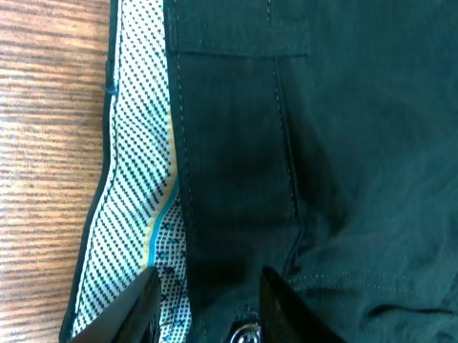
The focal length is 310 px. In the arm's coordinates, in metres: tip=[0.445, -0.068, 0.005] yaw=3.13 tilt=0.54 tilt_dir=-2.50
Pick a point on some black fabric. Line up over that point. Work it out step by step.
Black fabric: at (346, 133)
Going straight down, the gripper lands at: (195, 266)
Gap right in the image ~ 0.071 m
Gap up in the image ~ 0.045 m
Image right, in the arm's axes = (cos(yaw), sin(yaw)) = (cos(3.13), sin(3.13)) = (-1.000, 0.012)
Image up, in the arm's axes = (-sin(yaw), cos(yaw)) = (-0.012, -1.000)
Move = gap right * image right + gap up * image up = 0.071 * (-1.000, 0.012) + 0.045 * (-0.012, -1.000) = (-0.072, -0.044) m
New position = tip + move = (0.445, -0.068) + (-0.072, -0.044) = (0.373, -0.112) m
Length of the move = sqrt((-0.072)**2 + (-0.044)**2) = 0.084 m
Lined up already (within 0.02 m)? 0.084 >= 0.02, so no
